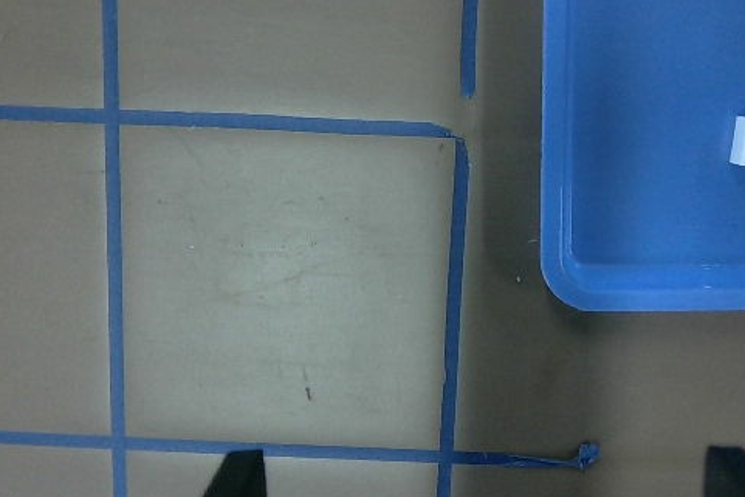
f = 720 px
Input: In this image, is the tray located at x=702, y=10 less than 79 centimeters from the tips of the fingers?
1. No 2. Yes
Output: 2.
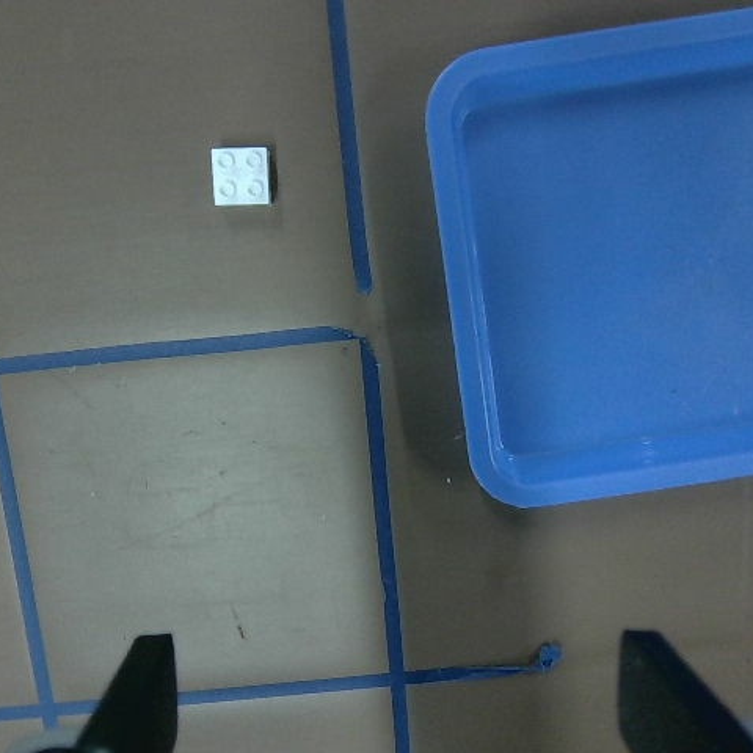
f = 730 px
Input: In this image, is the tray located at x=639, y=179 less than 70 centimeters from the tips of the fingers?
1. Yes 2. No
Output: 1.
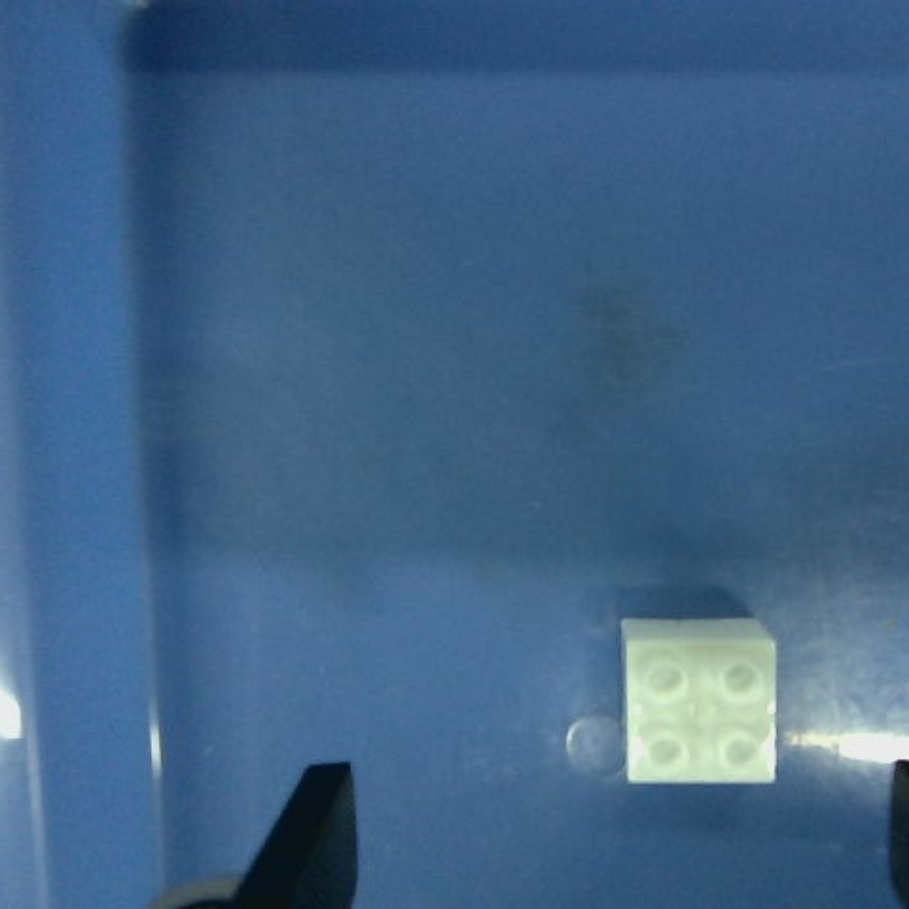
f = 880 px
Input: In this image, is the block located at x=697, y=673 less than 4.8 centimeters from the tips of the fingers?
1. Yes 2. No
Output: 2.
